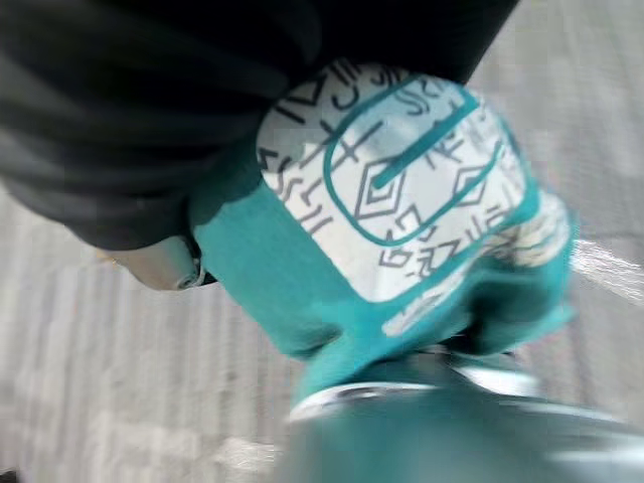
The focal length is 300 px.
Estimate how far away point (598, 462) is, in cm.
7.4
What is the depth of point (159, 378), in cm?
76.7
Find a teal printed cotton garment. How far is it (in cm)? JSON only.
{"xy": [380, 225], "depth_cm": 6.6}
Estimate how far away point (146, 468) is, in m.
0.732
